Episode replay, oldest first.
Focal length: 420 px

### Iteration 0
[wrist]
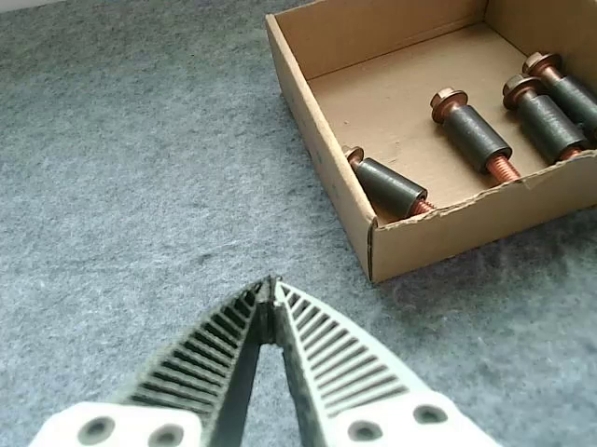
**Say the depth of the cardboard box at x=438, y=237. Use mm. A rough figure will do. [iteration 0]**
172

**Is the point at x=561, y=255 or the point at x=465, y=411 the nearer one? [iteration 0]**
point at x=465, y=411


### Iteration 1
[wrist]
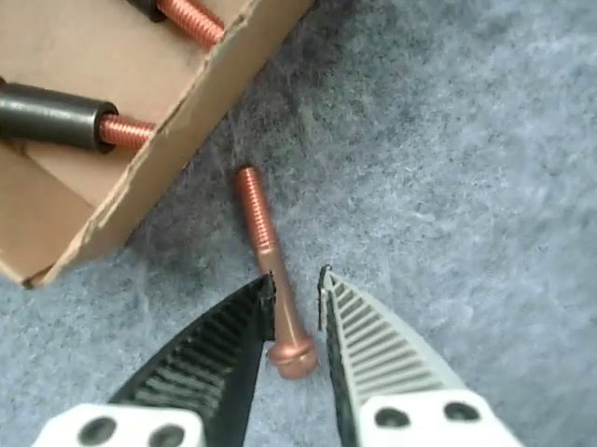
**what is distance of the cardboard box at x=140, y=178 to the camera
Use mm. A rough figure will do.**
117

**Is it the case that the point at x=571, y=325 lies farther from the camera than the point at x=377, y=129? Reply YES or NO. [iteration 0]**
NO.

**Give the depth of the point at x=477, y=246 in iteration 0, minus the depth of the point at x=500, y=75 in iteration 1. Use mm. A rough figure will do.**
51


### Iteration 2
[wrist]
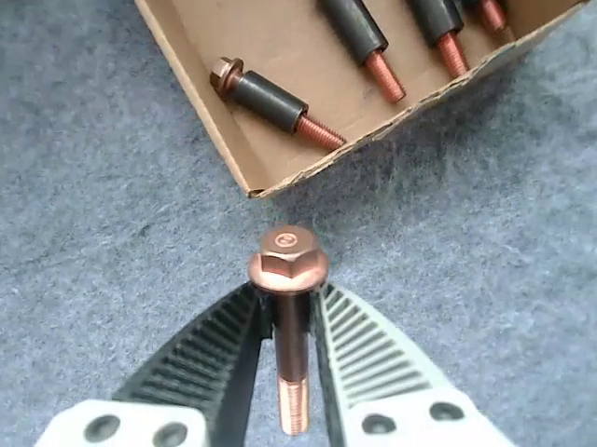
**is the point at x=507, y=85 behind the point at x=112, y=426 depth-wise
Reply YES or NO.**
YES.

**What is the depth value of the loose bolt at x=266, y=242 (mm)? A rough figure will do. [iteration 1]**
153

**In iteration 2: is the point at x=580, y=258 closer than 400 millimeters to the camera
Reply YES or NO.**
YES.

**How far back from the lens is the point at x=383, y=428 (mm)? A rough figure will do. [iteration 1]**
71

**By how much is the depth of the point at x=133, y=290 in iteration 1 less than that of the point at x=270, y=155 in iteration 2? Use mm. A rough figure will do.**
56

